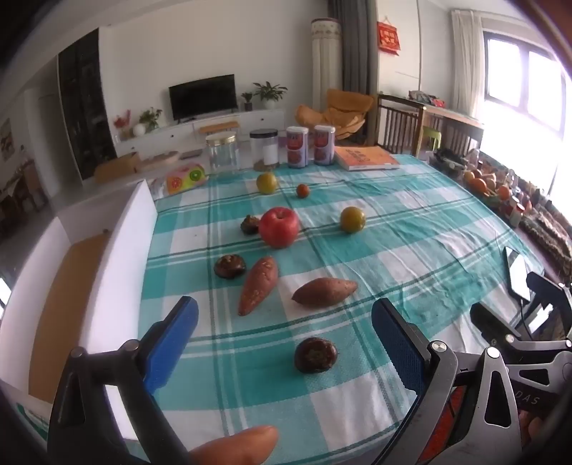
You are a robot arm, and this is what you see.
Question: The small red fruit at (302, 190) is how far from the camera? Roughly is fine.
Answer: The depth is 50cm.

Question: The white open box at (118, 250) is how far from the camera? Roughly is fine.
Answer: The depth is 25cm.

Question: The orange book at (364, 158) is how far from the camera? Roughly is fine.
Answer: The depth is 65cm.

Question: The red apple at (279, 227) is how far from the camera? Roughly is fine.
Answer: The depth is 35cm.

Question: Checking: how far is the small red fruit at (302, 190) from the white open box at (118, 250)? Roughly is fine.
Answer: roughly 39cm

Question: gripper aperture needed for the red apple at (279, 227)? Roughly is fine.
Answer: Close to 7cm.

